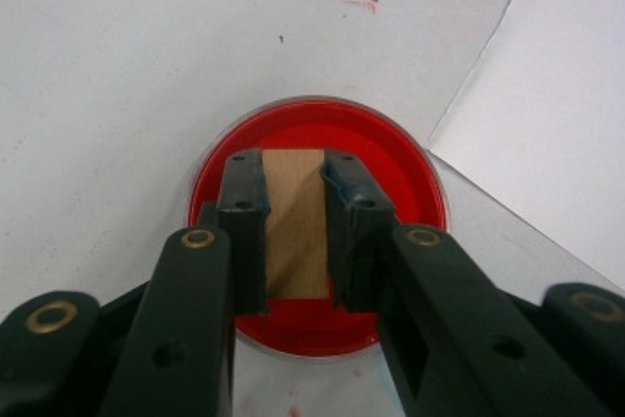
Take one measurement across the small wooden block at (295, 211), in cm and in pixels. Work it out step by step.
True span ≈ 3.9 cm
Edge pixels: (294, 151), (298, 299)
Span in the image = √((298 - 294)² + (299 - 151)²) = 148 px
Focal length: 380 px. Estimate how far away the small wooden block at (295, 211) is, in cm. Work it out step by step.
Distance from the camera = focal length · true span / span in the image = 380 · 3.9 / 148 = 10.0 cm
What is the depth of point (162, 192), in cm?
13.0
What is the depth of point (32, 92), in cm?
13.7
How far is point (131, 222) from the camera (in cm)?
12.9
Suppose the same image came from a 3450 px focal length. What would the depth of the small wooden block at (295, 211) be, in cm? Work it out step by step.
Distance from the camera = focal length · true span / span in the image = 3450 · 3.9 / 148 = 90.9 cm
